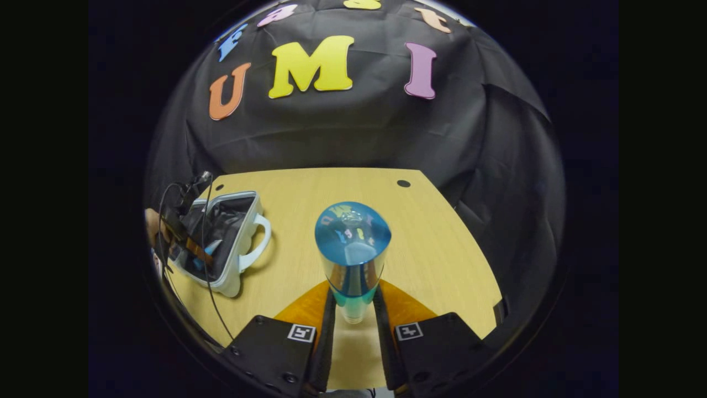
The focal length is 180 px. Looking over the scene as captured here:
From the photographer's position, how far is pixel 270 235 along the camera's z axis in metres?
0.339

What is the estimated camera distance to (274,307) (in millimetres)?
244

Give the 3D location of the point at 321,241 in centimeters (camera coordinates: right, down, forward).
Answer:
(-1.5, 1.9, 7.3)

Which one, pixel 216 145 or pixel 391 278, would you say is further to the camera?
pixel 216 145

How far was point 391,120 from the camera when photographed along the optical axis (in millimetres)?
599

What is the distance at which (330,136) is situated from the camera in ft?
2.080

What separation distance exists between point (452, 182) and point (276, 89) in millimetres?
950

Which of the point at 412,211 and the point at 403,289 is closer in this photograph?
the point at 403,289

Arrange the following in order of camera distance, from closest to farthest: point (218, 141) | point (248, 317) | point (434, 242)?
point (248, 317), point (434, 242), point (218, 141)

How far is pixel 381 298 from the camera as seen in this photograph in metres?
0.106

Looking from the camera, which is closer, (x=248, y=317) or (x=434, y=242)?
(x=248, y=317)

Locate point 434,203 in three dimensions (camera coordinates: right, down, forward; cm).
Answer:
(26.7, 0.4, 53.6)

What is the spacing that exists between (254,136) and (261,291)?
2.172 ft

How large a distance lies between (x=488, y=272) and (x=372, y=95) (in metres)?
0.734

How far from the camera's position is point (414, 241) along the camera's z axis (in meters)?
0.398

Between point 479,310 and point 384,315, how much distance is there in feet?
1.089

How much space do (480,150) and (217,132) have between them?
4.276 ft

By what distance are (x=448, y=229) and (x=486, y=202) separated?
52.3cm

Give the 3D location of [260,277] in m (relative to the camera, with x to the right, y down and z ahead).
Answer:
(-0.200, 0.180, 0.295)

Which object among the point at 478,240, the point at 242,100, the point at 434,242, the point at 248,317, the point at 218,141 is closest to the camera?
the point at 248,317

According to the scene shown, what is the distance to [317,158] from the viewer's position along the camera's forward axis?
694mm

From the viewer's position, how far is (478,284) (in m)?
0.280

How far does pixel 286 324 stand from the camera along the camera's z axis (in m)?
0.068
